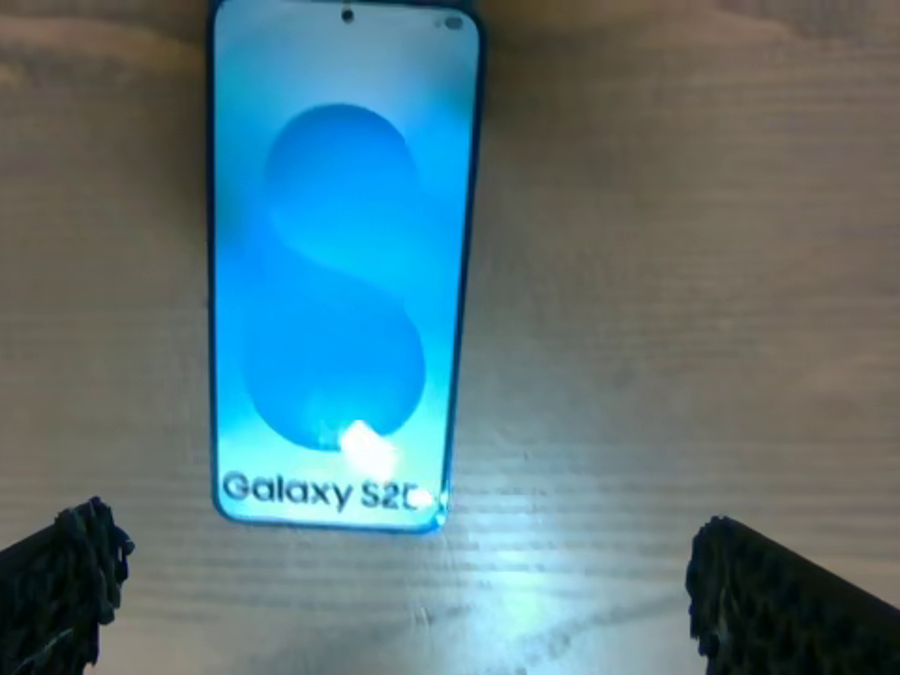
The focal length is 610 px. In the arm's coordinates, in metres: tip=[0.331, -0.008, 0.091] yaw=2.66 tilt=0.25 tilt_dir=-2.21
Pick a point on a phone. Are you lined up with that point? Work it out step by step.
Phone: pixel (345, 87)
Spot straight below the gripper: (391, 387)
Gap right in the picture ≈ -0.013 m
Gap up in the picture ≈ 0.085 m
Picture right, in the arm's axes = (cos(yaw), sin(yaw)) = (cos(2.66), sin(2.66)) = (-0.886, 0.463)
Picture up, in the arm's axes = (-sin(yaw), cos(yaw)) = (-0.463, -0.886)
Move = gap right · picture right + gap up · picture up = -0.013 · (-0.886, 0.463) + 0.085 · (-0.463, -0.886) = (-0.028, -0.081) m
Goal = tip + move = (0.331, -0.008) + (-0.028, -0.081) = (0.303, -0.089) m
Distance to move = √((-0.028)² + (-0.081)²) = 0.086 m
Lined up (within 0.02 m)? 0.086 ≥ 0.02, so no
